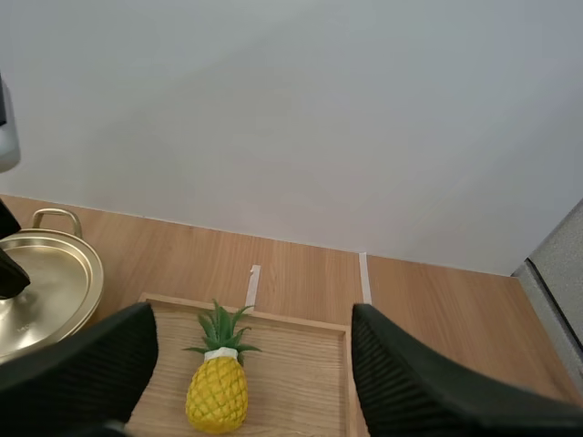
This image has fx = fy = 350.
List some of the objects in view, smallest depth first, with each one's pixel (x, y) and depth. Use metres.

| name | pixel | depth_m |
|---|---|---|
| yellow toy pineapple | [217, 397] | 0.313 |
| wooden tray | [301, 383] | 0.390 |

